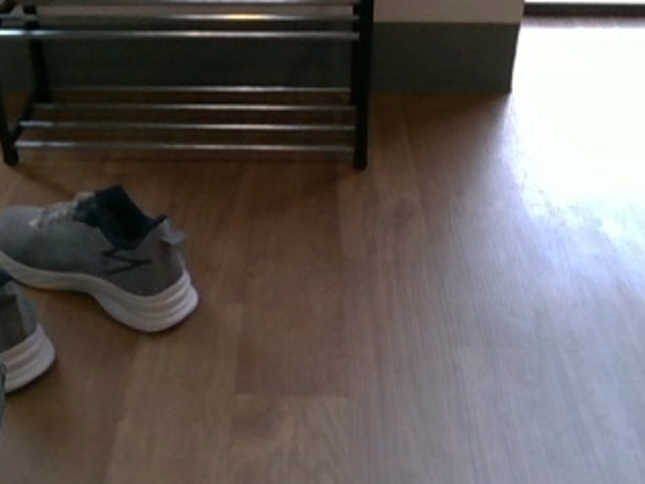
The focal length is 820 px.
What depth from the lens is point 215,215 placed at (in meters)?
1.024

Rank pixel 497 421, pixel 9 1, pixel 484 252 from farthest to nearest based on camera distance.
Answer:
pixel 9 1, pixel 484 252, pixel 497 421

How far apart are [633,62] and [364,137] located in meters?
0.615

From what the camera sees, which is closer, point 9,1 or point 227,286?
point 227,286

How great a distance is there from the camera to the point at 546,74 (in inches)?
55.52

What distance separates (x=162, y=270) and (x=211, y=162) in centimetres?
32.9

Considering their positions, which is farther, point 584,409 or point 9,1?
point 9,1

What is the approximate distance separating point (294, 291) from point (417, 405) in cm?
19.9

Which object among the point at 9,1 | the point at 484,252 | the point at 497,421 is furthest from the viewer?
the point at 9,1

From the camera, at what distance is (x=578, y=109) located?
130.8 cm

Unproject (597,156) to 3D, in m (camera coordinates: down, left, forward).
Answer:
(-0.124, -0.393, 1.184)

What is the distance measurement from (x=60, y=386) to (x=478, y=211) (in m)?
0.557

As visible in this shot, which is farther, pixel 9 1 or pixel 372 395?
pixel 9 1

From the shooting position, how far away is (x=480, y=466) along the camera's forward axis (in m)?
0.735

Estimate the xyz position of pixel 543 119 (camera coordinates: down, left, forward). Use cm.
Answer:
(-19.1, -34.2, 127.1)

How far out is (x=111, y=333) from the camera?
843 mm

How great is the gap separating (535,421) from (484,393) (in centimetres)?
5.3

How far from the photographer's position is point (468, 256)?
0.973 metres

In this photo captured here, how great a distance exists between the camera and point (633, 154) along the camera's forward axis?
119.3 centimetres

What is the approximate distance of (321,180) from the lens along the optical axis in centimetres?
110.2

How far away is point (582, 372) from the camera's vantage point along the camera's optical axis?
826mm

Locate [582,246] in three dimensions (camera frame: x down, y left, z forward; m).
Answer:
(0.004, -0.312, 0.997)

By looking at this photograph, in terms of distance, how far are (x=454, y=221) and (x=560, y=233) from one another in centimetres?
12.9
